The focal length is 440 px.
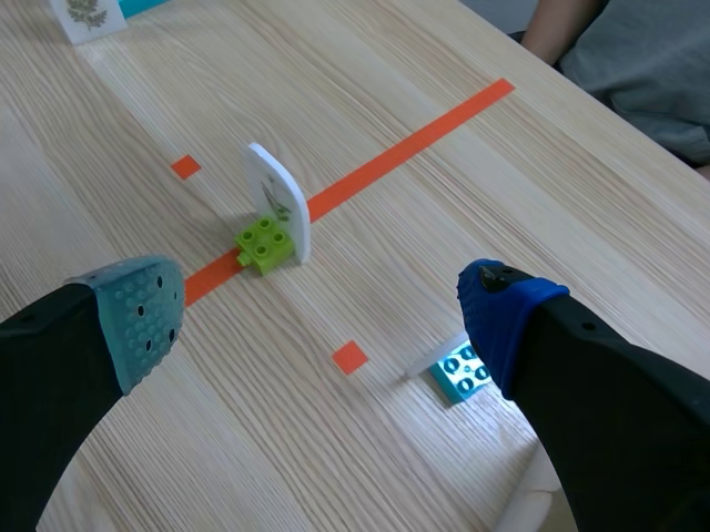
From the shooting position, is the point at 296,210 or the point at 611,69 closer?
the point at 296,210

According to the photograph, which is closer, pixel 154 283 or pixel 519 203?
pixel 154 283

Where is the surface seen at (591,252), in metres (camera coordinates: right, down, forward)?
(0.204, -0.010, 0.381)

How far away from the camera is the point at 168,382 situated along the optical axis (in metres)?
0.295

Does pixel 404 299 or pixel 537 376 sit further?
pixel 404 299

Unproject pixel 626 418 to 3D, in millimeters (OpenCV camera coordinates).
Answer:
(43, 25, 70)

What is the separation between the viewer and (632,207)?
0.409m

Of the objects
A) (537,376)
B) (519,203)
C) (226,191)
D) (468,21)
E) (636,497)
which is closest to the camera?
(636,497)

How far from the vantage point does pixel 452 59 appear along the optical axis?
0.474 metres

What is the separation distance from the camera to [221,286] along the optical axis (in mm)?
330

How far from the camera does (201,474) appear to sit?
0.273m

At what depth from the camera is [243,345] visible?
313 mm

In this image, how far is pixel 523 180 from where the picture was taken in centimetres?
40.9

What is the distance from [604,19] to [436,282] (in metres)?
0.552

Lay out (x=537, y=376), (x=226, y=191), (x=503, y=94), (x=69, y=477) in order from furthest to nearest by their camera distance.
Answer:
(x=503, y=94) → (x=226, y=191) → (x=69, y=477) → (x=537, y=376)

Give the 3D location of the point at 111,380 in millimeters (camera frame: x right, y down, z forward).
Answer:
(-58, 27, 100)

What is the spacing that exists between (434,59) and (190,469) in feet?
1.471

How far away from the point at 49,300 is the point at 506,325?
0.324 ft

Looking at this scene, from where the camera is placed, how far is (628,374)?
0.227 feet

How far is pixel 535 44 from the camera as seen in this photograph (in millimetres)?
705

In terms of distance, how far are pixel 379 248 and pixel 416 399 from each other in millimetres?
123

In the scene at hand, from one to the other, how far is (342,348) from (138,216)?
19.7cm

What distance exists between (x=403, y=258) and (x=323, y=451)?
0.159 metres
